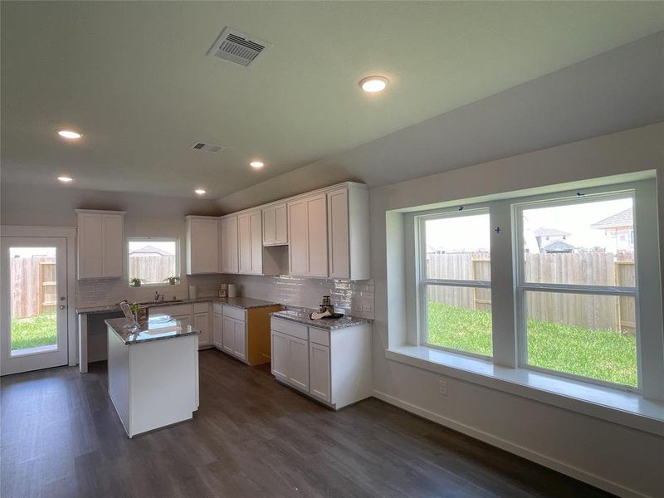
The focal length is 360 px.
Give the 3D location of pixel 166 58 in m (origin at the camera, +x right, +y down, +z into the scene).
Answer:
(-0.87, -1.00, 1.88)

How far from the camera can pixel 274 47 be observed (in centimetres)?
181

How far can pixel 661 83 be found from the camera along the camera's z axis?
1896 millimetres

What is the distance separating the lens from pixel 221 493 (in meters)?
2.45

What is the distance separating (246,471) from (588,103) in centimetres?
342

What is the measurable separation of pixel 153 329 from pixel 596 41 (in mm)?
4169

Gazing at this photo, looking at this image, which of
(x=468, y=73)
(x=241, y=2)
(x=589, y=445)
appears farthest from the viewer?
(x=589, y=445)

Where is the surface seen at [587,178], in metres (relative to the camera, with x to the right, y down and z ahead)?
(1.76, -0.49, 2.47)

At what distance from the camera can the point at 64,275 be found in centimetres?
548

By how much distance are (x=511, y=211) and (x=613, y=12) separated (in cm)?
179

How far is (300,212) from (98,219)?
3375mm

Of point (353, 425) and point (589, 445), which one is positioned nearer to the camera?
point (589, 445)

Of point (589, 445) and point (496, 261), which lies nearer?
point (589, 445)

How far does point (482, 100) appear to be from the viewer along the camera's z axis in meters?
2.43

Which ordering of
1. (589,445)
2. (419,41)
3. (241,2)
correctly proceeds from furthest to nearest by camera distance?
(589,445), (419,41), (241,2)

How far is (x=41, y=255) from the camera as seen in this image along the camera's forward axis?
532 cm

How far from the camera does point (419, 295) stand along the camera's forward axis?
401cm

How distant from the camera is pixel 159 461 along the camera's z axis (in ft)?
9.34

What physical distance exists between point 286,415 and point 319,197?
7.93 feet

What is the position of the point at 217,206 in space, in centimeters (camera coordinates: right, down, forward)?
(-219, -82, 683)

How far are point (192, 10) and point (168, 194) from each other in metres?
5.01

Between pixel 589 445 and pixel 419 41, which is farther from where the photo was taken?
pixel 589 445

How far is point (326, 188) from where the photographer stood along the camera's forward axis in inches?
163
